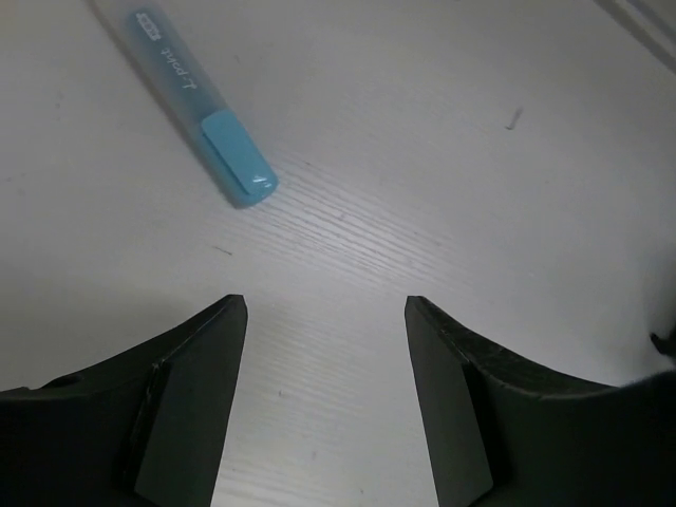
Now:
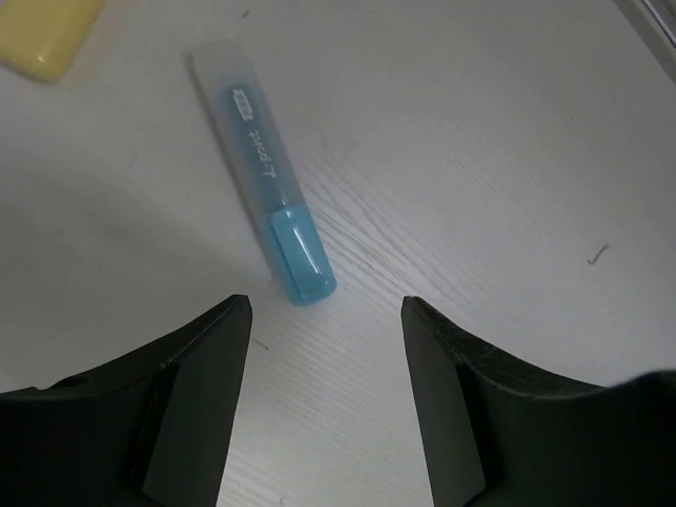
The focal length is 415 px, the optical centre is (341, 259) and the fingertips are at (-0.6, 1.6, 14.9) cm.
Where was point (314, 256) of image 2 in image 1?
[256, 162]
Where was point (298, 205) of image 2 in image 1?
[223, 110]
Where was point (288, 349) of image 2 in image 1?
[251, 248]
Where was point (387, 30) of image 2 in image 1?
out of view
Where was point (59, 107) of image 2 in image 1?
out of view
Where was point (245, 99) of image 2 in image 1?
[150, 22]
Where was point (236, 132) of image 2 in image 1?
[147, 52]
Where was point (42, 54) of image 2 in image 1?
out of view
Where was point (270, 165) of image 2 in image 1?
[189, 78]
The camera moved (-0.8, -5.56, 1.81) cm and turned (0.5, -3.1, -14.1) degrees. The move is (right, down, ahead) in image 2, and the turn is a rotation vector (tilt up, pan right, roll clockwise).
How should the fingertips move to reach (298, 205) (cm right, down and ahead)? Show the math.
Same point in image 1: (223, 110)
Lens distortion: small
Without the rotation = (223, 110) rotated by (-0.5, 3.1, 14.1) degrees = (286, 95)
Parallax in y = 95 - 205 = -110 px
Pixels from centre = 95 - 259 = -164 px
Depth = (focal length * move down - pixels from centre * move ahead) / parallax = (415 * (-5.56) - (-164) * 1.81) / (-110) = (-2307.4 - (-296.84)) / (-110) = -2010.56 / (-110) = 18.3 cm
Right of the camera = (x - centre x) * depth / focal length = (298 - 341) * 18.3 / 415 = -1.9 cm
Down from the camera = (y - centre y) * depth / focal length = (205 - 259) * 18.3 / 415 = -2.4 cm
Offset = (right, down, depth) - fingertips = (-1.9, -2.4, 18.3) - (-0.6, 1.6, 14.9) = (-1.3, -4.0, 3.4) cm
Would closing now pinch that exact spot? no
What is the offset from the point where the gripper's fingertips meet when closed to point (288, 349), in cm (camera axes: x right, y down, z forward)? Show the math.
Same point in image 1: (251, 248)
Lens distortion: small
Without the rotation = (251, 248) rotated by (-0.5, 3.1, 14.1) degrees = (279, 233)
Parallax in y = 233 - 349 = -116 px
Pixels from centre = 233 - 259 = -26 px
Depth = (focal length * move down - pixels from centre * move ahead) / parallax = (415 * (-5.56) - (-26) * 1.81) / (-116) = (-2307.4 - (-47.06)) / (-116) = -2260.34 / (-116) = 19.5 cm
Right of the camera = (x - centre x) * depth / focal length = (288 - 341) * 19.5 / 415 = -2.5 cm
Down from the camera = (y - centre y) * depth / focal length = (349 - 259) * 19.5 / 415 = 4.2 cm
Offset = (right, down, depth) - fingertips = (-2.5, 4.2, 19.5) - (-0.6, 1.6, 14.9) = (-1.9, 2.6, 4.6) cm
Would closing now pinch that exact spot? no
